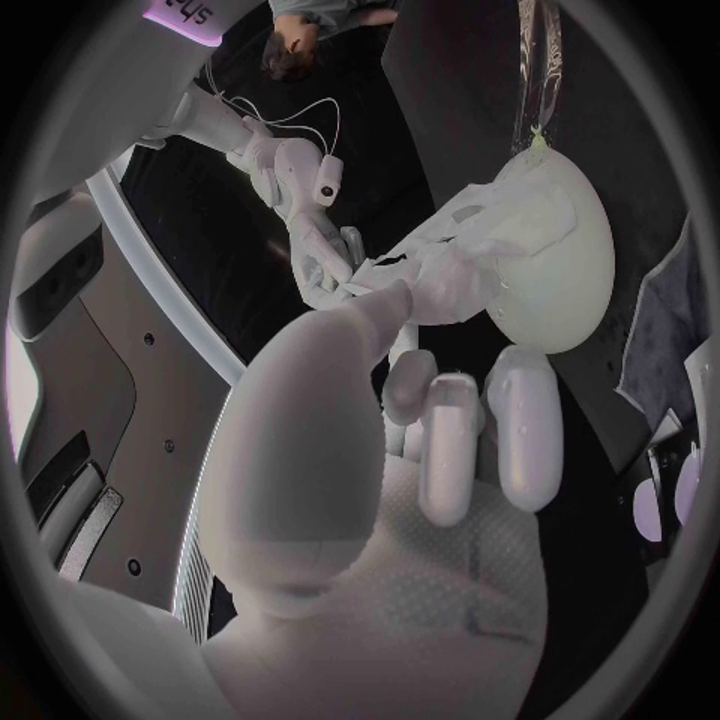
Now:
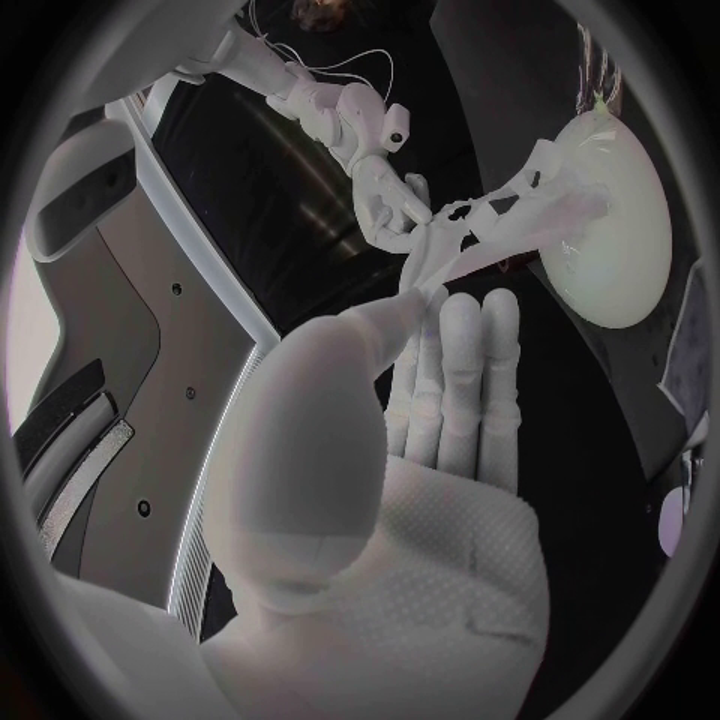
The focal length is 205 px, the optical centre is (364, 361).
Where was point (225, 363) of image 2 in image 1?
[202, 412]
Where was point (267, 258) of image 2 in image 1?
[237, 302]
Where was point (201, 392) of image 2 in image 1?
[180, 444]
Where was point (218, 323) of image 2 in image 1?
[192, 371]
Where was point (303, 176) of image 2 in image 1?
[268, 219]
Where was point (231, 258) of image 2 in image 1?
[202, 304]
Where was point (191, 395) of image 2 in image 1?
[170, 448]
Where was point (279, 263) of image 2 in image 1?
[249, 306]
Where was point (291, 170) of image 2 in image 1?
[256, 213]
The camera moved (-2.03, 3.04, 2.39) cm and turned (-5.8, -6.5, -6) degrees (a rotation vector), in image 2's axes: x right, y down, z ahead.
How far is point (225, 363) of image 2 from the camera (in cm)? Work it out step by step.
Match in image 1: (202, 412)
Lens distortion: too large to triangulate
Estimated depth ≈ 112.4 cm
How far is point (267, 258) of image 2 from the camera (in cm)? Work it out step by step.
Match in image 1: (237, 302)
Lens distortion: too large to triangulate
Estimated depth ≈ 116.9 cm
